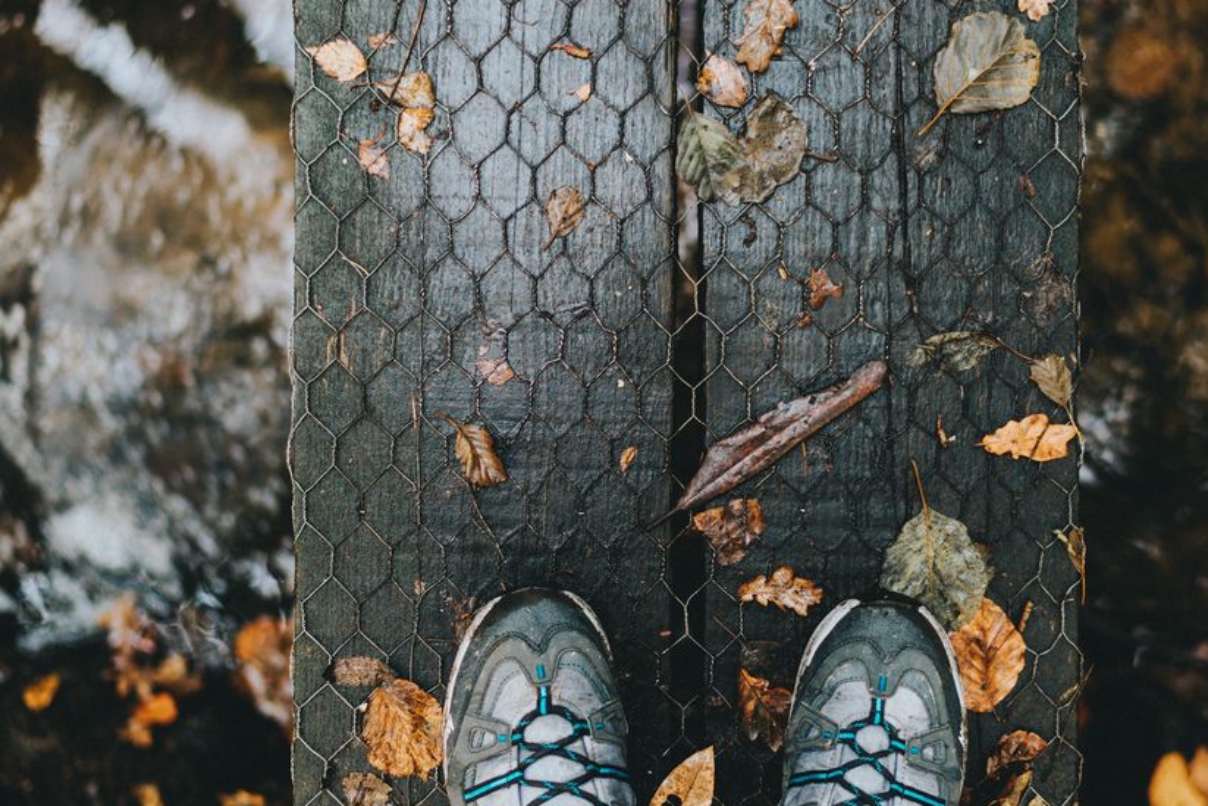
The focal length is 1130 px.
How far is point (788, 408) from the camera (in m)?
0.685
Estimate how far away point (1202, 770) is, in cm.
84.6
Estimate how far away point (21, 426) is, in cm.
88.5
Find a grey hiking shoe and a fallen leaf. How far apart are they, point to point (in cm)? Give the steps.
Grey hiking shoe: at (536, 743), depth ≈ 69.7 cm
Fallen leaf: at (775, 435), depth ≈ 68.4 cm
Gap in the image plane ≈ 24.0 cm
Depth gap = 69.7 − 68.4 = 1.3 cm
Total distance = √(gap in the image plane² + depth gap²) = √(24.0² + 1.3²) = 24.0 cm
